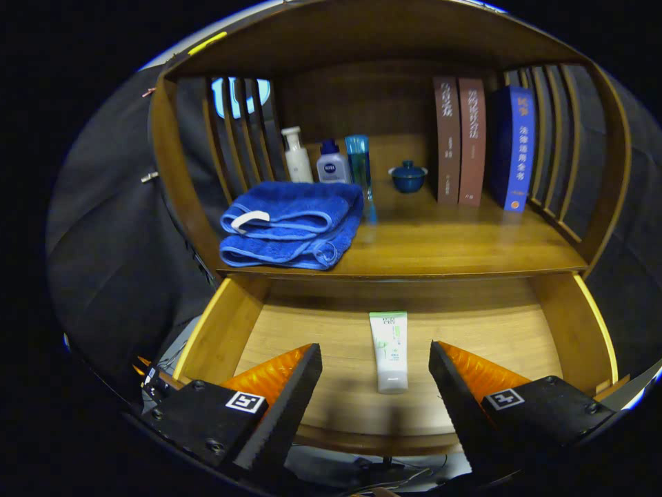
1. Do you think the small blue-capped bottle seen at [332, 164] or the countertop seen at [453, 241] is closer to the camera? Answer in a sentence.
Checking the small blue-capped bottle seen at [332, 164] against the countertop seen at [453, 241], the one with less depth is the countertop.
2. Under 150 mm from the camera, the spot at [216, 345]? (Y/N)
N
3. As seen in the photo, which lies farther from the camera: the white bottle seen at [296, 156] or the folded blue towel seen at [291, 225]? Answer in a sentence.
Between the white bottle seen at [296, 156] and the folded blue towel seen at [291, 225], the greater distance from the camera belongs to the white bottle.
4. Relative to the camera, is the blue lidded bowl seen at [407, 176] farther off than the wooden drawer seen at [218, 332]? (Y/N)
Y
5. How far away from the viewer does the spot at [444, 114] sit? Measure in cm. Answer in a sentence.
In this image, the depth of the spot at [444, 114] is roughly 24.7 cm.
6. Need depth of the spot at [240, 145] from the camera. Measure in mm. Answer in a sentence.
Along the camera's viewing axis, the spot at [240, 145] is 337 mm out.
